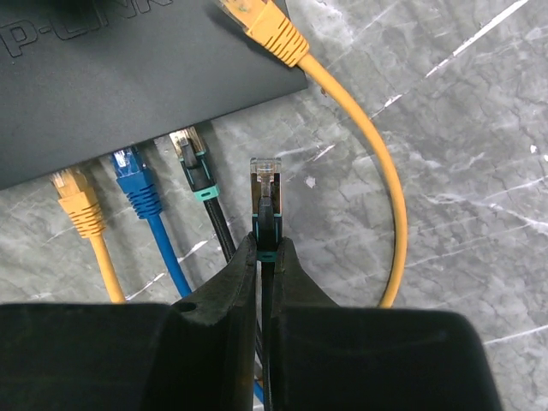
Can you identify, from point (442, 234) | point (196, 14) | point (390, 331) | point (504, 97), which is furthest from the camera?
point (442, 234)

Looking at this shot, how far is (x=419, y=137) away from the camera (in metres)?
0.17

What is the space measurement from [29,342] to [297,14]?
0.16 m

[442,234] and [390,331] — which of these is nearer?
[390,331]

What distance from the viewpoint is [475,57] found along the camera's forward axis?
0.530 ft

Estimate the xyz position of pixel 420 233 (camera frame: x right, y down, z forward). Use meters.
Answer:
(0.080, 0.017, 0.191)

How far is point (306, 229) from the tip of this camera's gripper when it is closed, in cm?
4.1

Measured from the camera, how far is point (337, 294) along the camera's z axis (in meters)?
0.20

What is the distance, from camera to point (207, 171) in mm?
154

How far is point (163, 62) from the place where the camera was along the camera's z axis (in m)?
0.13

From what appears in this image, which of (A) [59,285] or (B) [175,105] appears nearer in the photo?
(B) [175,105]

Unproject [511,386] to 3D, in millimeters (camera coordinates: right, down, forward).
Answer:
(164, 129, 236)

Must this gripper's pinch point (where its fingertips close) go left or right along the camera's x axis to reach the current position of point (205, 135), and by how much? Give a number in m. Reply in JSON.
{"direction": "left", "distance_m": 0.031}

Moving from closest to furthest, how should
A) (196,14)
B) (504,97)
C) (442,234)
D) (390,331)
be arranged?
(390,331), (196,14), (504,97), (442,234)

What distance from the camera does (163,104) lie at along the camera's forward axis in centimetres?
13.4

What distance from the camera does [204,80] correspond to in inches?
5.21

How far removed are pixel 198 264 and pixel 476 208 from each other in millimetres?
159

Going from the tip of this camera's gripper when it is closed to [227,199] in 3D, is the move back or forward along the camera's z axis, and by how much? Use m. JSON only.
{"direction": "forward", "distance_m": 0.027}

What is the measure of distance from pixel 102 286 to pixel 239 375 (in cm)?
15.4

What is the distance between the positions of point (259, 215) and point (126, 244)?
9.0 centimetres

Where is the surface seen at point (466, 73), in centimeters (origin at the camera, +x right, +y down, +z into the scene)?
(9.1, -6.4, 16.4)

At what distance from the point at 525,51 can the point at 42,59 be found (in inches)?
8.39

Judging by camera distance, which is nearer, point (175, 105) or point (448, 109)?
point (175, 105)

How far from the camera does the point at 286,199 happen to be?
0.18m

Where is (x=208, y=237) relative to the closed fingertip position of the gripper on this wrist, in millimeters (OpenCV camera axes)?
(-33, 0, 33)

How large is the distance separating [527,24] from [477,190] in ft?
0.27

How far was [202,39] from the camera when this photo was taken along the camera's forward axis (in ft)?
0.42
